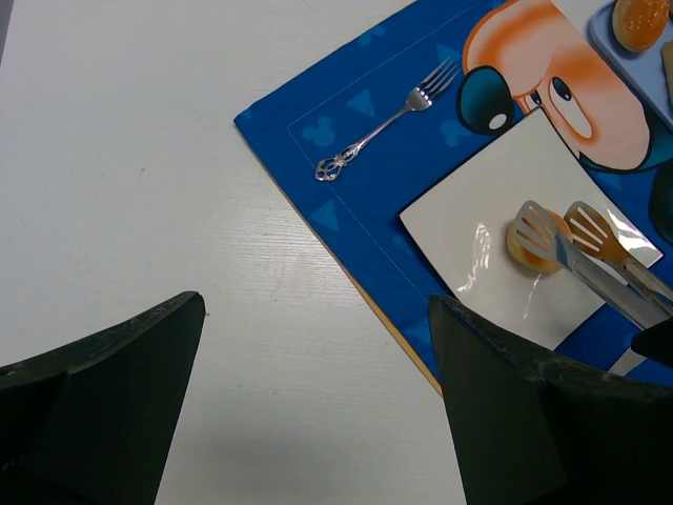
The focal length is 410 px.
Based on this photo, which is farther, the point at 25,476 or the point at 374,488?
the point at 374,488

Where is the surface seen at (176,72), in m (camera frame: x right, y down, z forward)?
(-0.172, -0.208, 0.463)

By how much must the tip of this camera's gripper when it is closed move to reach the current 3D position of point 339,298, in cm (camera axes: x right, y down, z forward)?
(1.6, 2.7, 28.3)

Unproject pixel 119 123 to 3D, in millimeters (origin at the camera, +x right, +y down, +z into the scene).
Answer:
(-229, -145, 448)

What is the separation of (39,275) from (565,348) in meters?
0.55

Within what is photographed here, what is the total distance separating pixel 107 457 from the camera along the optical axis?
0.290 feet

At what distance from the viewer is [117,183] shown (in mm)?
437

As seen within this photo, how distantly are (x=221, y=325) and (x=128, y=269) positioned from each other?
11.2cm

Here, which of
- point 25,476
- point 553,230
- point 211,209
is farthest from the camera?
point 211,209

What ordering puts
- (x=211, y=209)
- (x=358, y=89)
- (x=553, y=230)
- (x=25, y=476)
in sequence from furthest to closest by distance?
1. (x=358, y=89)
2. (x=211, y=209)
3. (x=553, y=230)
4. (x=25, y=476)

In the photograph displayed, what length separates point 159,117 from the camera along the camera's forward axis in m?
0.45

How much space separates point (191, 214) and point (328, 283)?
6.39 inches

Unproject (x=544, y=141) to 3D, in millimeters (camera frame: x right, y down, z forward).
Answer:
(243, -130, 462)

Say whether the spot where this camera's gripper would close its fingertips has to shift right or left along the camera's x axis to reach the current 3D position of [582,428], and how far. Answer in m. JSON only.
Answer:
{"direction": "right", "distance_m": 0.043}

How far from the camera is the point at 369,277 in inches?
17.13

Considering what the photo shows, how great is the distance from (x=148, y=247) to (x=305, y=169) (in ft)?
0.60

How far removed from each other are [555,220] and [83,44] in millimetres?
545

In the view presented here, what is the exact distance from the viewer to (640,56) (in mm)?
512

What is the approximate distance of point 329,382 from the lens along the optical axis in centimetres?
41.8

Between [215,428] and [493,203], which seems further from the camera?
[493,203]

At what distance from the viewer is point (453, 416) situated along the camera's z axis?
122 millimetres

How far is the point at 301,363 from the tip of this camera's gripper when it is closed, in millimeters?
286

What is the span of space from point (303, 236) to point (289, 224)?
1.9cm

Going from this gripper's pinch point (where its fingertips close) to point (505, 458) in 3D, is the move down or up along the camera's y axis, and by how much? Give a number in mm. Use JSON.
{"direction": "down", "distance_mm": 26}

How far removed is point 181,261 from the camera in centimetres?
42.8

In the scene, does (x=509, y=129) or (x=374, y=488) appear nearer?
(x=374, y=488)

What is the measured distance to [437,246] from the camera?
0.44 m
